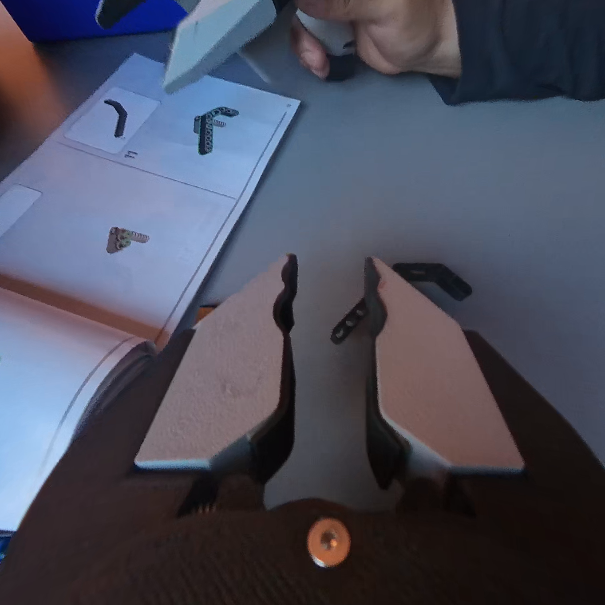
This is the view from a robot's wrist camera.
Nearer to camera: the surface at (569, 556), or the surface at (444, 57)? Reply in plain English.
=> Measured from the camera, the closer of the surface at (569, 556) and the surface at (444, 57) is the surface at (569, 556).
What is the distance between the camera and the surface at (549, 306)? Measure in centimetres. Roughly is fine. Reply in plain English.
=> From where the picture was taken, the surface at (549, 306) is about 19 centimetres away.
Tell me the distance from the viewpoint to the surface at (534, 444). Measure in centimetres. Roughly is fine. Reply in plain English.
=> Measured from the camera, the surface at (534, 444) is 6 centimetres away.
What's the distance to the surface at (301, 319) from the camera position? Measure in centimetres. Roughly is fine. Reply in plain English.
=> The estimated depth of the surface at (301, 319) from the camera is 19 centimetres.
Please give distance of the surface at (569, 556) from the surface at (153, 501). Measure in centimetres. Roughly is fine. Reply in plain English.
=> As the crow flies, the surface at (569, 556) to the surface at (153, 501) is 6 centimetres.
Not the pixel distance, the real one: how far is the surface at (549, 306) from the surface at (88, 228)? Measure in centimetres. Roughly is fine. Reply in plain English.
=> Measured point to point, the surface at (549, 306) and the surface at (88, 228) are 26 centimetres apart.
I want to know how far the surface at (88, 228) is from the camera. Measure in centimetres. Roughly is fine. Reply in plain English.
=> The photo places the surface at (88, 228) at a depth of 20 centimetres.
